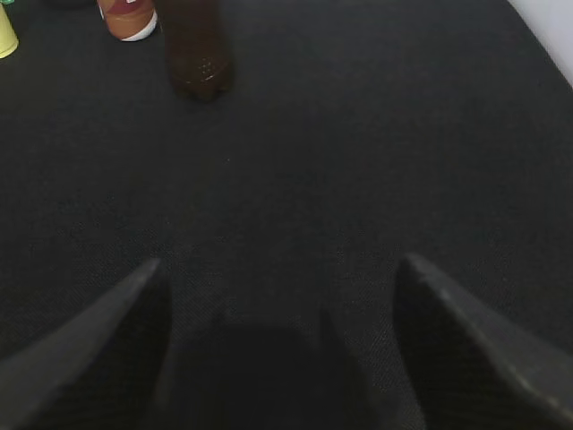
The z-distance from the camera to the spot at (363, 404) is 7.2 in.
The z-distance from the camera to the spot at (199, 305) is 8.2 in.
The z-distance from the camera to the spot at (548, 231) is 9.0 in.
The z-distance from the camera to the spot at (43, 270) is 8.7 in.
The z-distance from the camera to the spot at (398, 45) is 12.7 in.
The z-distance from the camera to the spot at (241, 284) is 8.4 in.
